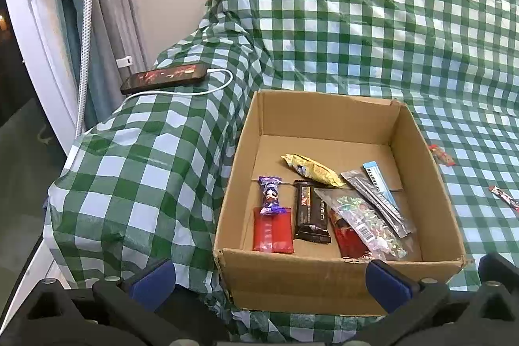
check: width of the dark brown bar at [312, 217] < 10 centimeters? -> yes
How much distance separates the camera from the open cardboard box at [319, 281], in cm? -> I'd say 30 centimeters.
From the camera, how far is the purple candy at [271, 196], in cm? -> The purple candy at [271, 196] sits about 43 centimeters away.
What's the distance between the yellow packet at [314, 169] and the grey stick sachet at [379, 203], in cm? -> Looks like 12 centimeters.
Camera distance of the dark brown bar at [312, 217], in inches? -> Roughly 17 inches.
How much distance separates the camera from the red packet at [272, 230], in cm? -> Roughly 41 centimeters.
